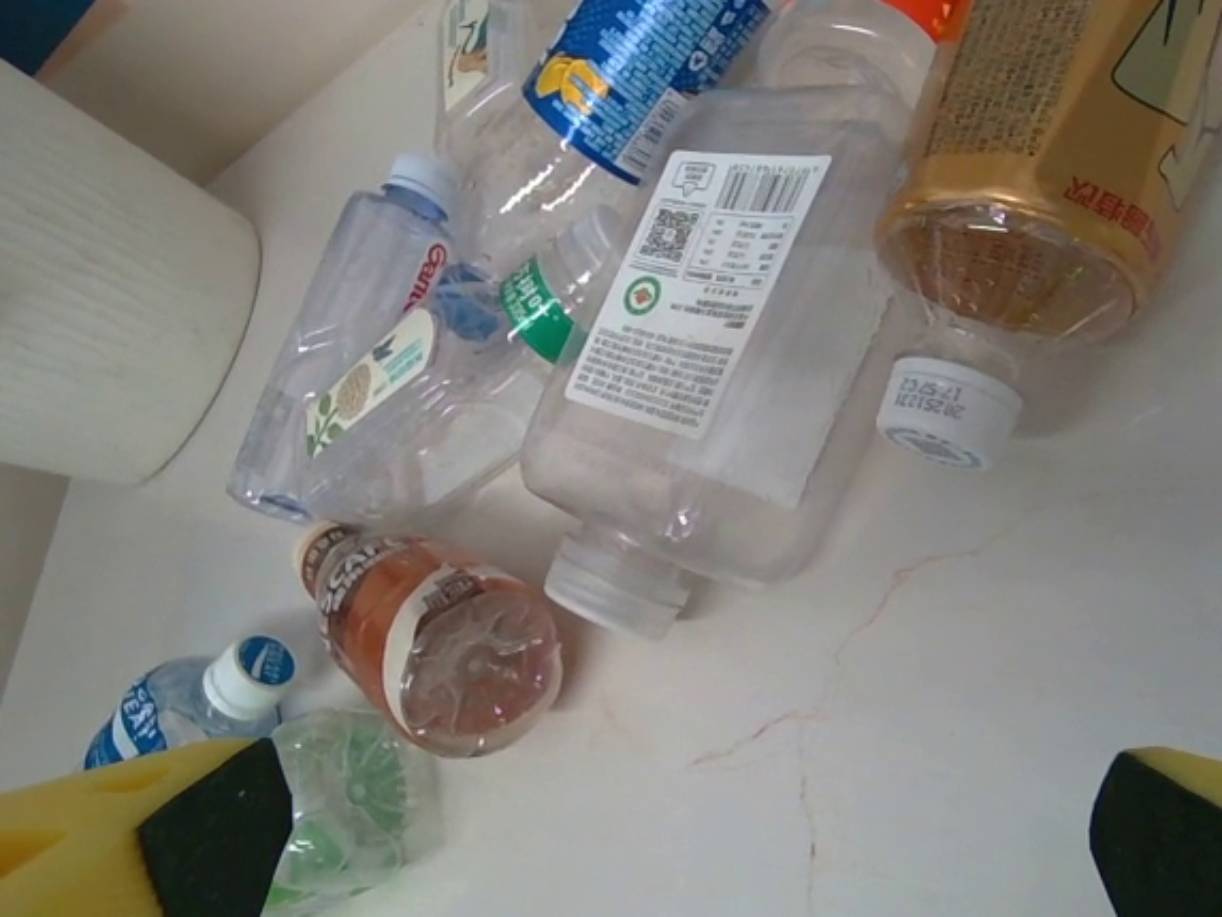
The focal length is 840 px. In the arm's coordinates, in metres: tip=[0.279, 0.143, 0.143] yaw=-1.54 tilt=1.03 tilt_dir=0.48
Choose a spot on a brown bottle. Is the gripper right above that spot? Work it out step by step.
Brown bottle: at (448, 640)
Where the gripper would land: (1020, 821)
Offset right in the image ≈ -0.139 m
Offset up in the image ≈ 0.049 m
Image right, in the arm's axes = (cos(yaw), sin(yaw)) = (cos(-1.54), sin(-1.54)) = (0.031, -1.000)
Image up, in the arm's axes = (-sin(yaw), cos(yaw)) = (1.000, 0.031)
Move = offset right × image right + offset up × image up = -0.139 × (0.031, -1.000) + 0.049 × (1.000, 0.031) = (0.045, 0.141) m
Target = tip + move = (0.279, 0.143) + (0.045, 0.141) = (0.324, 0.284) m
Distance to move = √(0.045² + 0.141²) = 0.148 m
Lined up (within 0.02 m)? 0.148 ≥ 0.02, so no
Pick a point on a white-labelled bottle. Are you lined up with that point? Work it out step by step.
White-labelled bottle: at (186, 700)
Where the gripper would land: (1020, 821)
Offset right in the image ≈ -0.308 m
Offset up in the image ≈ 0.048 m
Image right, in the arm's axes = (cos(yaw), sin(yaw)) = (cos(-1.54), sin(-1.54)) = (0.031, -1.000)
Image up, in the arm's axes = (-sin(yaw), cos(yaw)) = (1.000, 0.031)
Move = offset right × image right + offset up × image up = -0.308 × (0.031, -1.000) + 0.048 × (1.000, 0.031) = (0.038, 0.309) m
Target = tip + move = (0.279, 0.143) + (0.038, 0.309) = (0.317, 0.452) m
Distance to move = √(0.038² + 0.309²) = 0.311 m
Lined up (within 0.02 m)? 0.311 ≥ 0.02, so no
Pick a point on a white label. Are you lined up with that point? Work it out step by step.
White label: at (698, 274)
Where the gripper would land: (1020, 821)
Offset right in the image ≈ -0.053 m
Offset up in the image ≈ 0.144 m
Image right, in the arm's axes = (cos(yaw), sin(yaw)) = (cos(-1.54), sin(-1.54)) = (0.031, -1.000)
Image up, in the arm's axes = (-sin(yaw), cos(yaw)) = (1.000, 0.031)
Move = offset right × image right + offset up × image up = -0.053 × (0.031, -1.000) + 0.144 × (1.000, 0.031) = (0.142, 0.057) m
Target = tip + move = (0.279, 0.143) + (0.142, 0.057) = (0.421, 0.200) m
Distance to move = √(0.142² + 0.057²) = 0.153 m
Lined up (within 0.02 m)? 0.153 ≥ 0.02, so no
